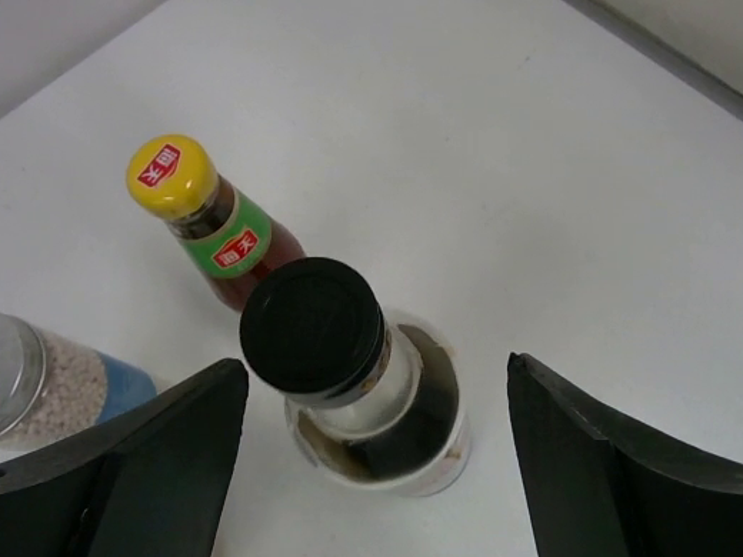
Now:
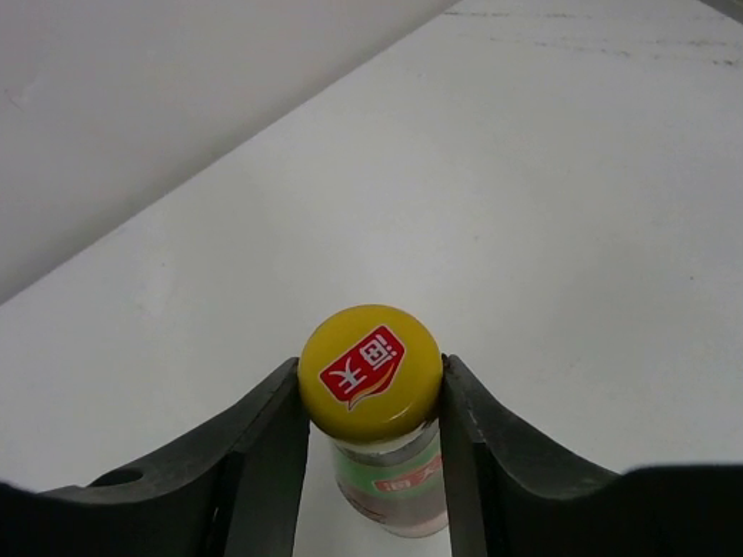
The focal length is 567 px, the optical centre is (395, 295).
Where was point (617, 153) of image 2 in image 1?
[398, 52]
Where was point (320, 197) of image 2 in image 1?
[162, 102]
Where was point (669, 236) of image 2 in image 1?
[433, 111]
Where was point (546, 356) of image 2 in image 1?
[349, 204]
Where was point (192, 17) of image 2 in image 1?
out of view
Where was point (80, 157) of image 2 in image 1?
out of view
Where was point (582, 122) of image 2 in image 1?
[371, 29]
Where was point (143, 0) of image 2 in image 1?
out of view
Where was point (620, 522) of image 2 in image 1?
on the gripper
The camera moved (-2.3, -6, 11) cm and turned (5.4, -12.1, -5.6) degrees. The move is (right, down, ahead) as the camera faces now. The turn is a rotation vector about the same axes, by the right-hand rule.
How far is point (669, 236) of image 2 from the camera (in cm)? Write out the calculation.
In image 1: (433, 111)
Lens distortion: small
Corrected for the turn = (433, 111) rotated by (-5.4, 12.1, 5.6) degrees = (570, 173)
Shift in x = 570 − 669 = -99 px
Pixels from centre = 570 − 395 = 175 px
Depth = (focal length × move right − pixels from centre × move ahead) / shift = (567 × (-2.3) − 175 × 11) / (-99) = (-1304.1 − 1925) / (-99) = -3229.1 / (-99) = 32.6 cm
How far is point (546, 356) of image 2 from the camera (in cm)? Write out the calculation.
In image 1: (349, 204)
Lens distortion: small
Corrected for the turn = (349, 204) rotated by (-5.4, 12.1, 5.6) degrees = (476, 260)
Shift in y = 260 − 356 = -96 px
Pixels from centre = 260 − 295 = -35 px
Depth = (focal length × move down − pixels from centre × move ahead) / shift = (567 × (-6) − (-35) × 11) / (-96) = (-3402 − (-385)) / (-96) = -3017 / (-96) = 31.4 cm
